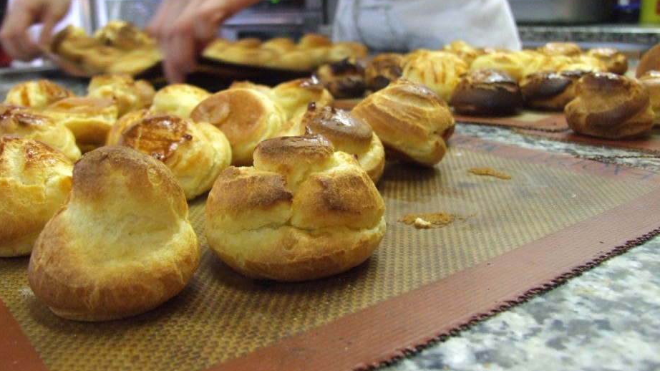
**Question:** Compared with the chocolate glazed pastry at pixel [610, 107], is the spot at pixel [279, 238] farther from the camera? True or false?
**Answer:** false

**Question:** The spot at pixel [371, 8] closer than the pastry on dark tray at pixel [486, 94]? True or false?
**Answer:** false

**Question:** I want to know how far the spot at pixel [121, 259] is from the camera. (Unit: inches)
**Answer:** ~18.2 inches

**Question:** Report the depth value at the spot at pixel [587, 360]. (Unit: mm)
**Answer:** ~423 millimeters

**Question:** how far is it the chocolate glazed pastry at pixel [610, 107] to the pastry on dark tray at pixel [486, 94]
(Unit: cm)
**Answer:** ~12.0 centimeters

